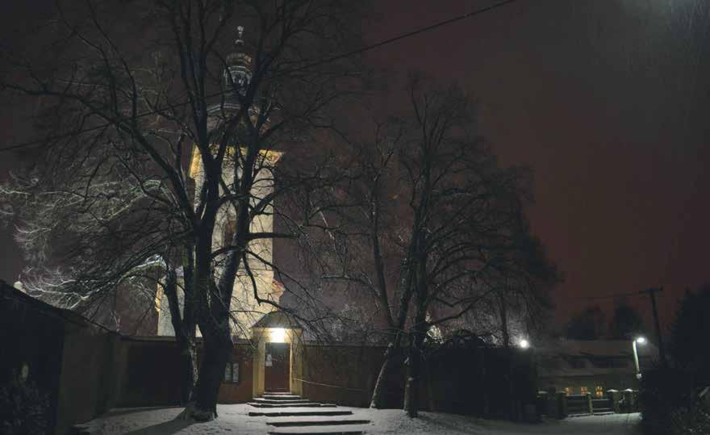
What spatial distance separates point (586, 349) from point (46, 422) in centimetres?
5607

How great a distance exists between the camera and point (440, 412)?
2136 cm

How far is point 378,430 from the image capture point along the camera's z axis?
17.1 meters

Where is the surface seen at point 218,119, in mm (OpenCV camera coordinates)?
(-4375, -3149, 18359)

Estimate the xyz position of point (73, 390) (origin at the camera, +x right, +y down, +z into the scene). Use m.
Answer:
(-6.60, 4.04, 13.43)

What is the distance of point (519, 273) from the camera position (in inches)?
800

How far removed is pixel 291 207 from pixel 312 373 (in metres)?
7.85

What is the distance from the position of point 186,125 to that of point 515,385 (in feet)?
50.3

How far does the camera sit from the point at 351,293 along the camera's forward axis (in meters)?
22.5

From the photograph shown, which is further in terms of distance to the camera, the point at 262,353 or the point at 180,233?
the point at 262,353

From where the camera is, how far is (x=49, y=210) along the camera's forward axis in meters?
16.4

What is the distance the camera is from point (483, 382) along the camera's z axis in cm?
2192

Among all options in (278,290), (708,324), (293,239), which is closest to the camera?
(293,239)

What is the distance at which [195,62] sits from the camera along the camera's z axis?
16000 mm

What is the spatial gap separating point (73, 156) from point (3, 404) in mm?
6084

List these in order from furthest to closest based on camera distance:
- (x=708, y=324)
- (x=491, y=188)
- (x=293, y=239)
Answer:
(x=708, y=324) → (x=491, y=188) → (x=293, y=239)

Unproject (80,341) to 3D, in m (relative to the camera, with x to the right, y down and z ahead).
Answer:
(-6.66, 3.01, 13.91)

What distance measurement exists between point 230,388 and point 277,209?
287 inches

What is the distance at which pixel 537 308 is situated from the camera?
20281 mm

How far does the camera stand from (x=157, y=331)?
33688 mm

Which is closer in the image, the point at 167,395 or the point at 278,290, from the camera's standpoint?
the point at 167,395

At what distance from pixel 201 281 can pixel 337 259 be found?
5.59 metres

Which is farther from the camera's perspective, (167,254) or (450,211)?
(450,211)
